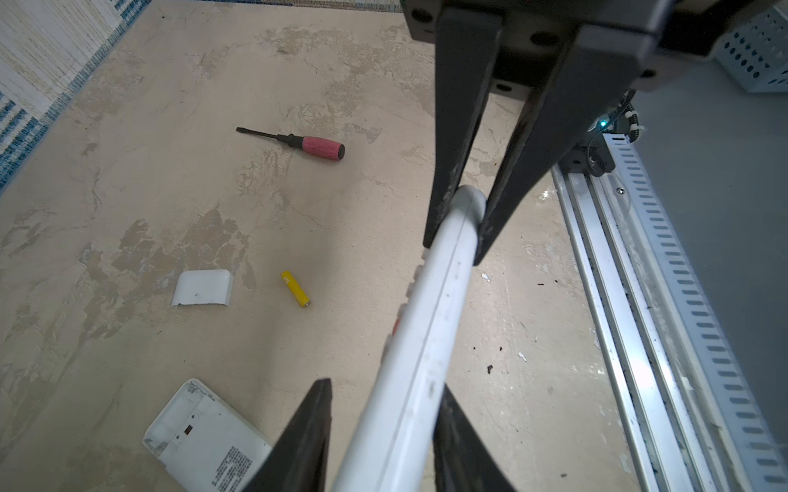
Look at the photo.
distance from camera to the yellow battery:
289 millimetres
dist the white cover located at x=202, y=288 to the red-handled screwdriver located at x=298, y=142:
205 millimetres
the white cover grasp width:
35 millimetres
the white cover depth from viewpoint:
284 millimetres
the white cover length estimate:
56 millimetres
